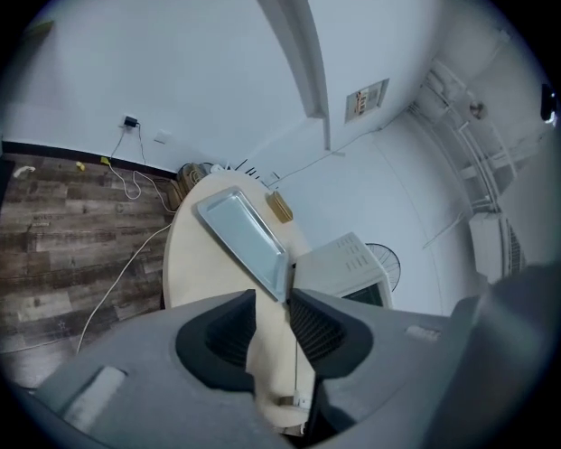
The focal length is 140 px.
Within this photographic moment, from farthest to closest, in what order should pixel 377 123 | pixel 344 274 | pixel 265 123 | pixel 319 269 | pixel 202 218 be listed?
pixel 377 123, pixel 265 123, pixel 319 269, pixel 344 274, pixel 202 218

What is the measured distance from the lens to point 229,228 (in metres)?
0.322

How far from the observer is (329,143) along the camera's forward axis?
150.1 centimetres

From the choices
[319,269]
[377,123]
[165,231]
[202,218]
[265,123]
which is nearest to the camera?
[202,218]

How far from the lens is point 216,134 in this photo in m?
0.893

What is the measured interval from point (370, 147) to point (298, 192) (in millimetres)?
1228

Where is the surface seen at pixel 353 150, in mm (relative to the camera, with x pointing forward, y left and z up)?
(1633, -1021, 1023)

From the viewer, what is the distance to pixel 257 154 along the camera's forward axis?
1335mm

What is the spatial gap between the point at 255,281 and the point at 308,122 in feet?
4.810

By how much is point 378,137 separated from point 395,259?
164.7 cm

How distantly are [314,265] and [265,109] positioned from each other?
3.828 ft

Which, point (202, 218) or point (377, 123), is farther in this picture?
point (377, 123)

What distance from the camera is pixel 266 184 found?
1.917 m

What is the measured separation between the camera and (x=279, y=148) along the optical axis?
1371 mm

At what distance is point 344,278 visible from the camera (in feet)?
1.040

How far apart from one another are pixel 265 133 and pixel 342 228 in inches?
57.33

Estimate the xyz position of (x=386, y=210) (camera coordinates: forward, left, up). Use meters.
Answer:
(1.554, -1.399, 0.176)

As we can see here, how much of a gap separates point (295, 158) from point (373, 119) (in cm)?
117.4

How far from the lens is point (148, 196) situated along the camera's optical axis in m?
0.768

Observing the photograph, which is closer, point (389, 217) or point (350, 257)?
point (350, 257)

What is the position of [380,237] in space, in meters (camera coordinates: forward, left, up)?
(1.586, -1.330, -0.169)

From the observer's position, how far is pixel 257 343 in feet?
0.693
